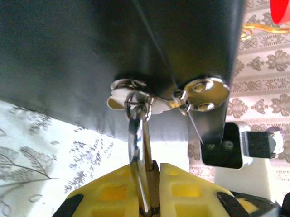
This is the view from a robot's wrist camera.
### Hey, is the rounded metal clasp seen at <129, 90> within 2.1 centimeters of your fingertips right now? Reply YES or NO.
NO.

